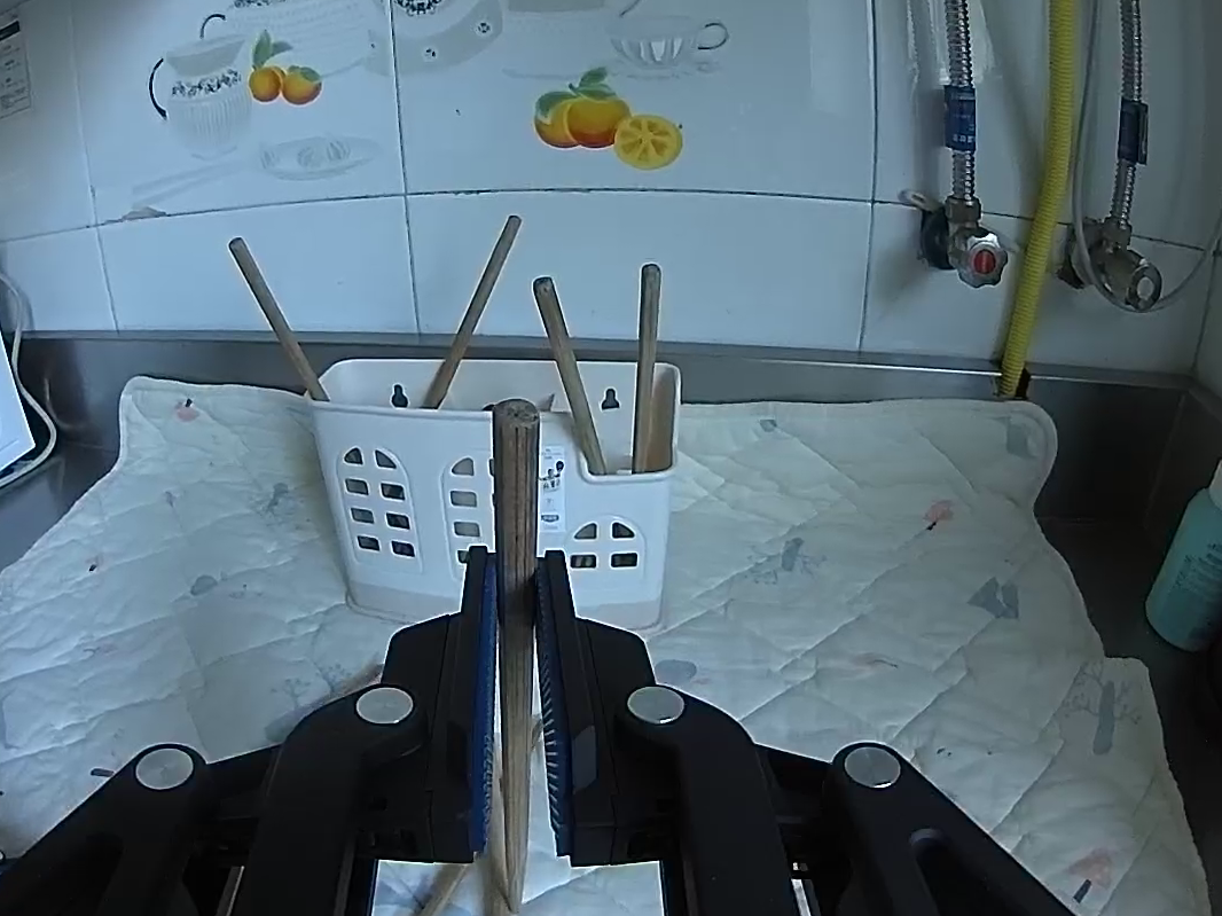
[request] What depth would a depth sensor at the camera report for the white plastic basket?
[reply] about 0.368 meters
